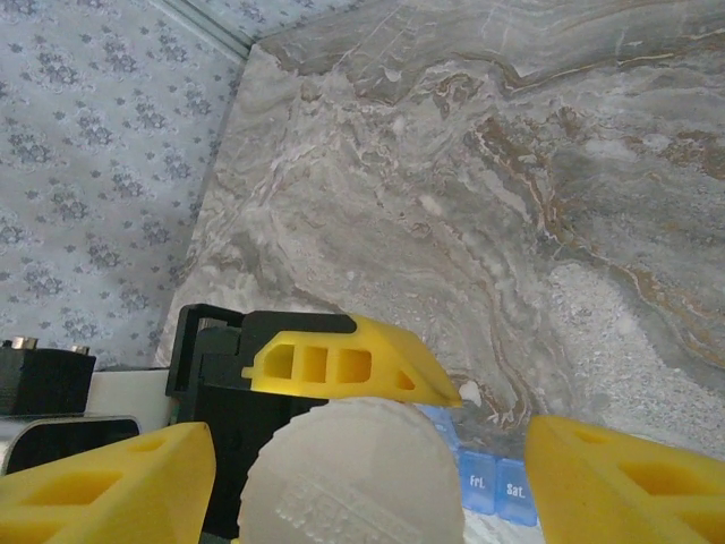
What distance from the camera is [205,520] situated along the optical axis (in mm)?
144

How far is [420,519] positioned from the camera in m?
0.077

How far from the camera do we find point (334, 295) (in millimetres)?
485

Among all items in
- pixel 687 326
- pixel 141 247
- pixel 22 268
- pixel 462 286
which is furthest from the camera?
pixel 141 247

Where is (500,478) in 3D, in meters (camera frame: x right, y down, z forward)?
(0.096, 0.146, 0.311)

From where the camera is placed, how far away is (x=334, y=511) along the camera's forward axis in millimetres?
78

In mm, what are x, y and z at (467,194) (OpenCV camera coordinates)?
(95, -72, 409)

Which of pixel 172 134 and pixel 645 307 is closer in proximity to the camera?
pixel 645 307

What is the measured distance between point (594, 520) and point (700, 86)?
0.358 m

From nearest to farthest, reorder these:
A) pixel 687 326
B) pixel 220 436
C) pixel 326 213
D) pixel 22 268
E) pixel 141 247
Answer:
pixel 220 436 < pixel 687 326 < pixel 326 213 < pixel 22 268 < pixel 141 247

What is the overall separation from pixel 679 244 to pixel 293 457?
1.034 ft

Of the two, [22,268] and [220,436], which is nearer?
[220,436]

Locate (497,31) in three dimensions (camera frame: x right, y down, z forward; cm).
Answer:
(13.1, -23.6, 43.0)

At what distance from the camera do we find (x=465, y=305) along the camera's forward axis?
1.263ft

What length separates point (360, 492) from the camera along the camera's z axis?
0.079 metres

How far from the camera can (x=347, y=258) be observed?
1.592 ft

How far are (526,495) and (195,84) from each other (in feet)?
2.480

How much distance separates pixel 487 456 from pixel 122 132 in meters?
0.674

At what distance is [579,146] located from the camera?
1.159 ft

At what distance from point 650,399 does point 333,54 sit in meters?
0.531

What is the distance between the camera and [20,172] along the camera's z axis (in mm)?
588

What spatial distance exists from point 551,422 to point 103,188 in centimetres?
73.8

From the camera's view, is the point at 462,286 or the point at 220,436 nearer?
the point at 220,436
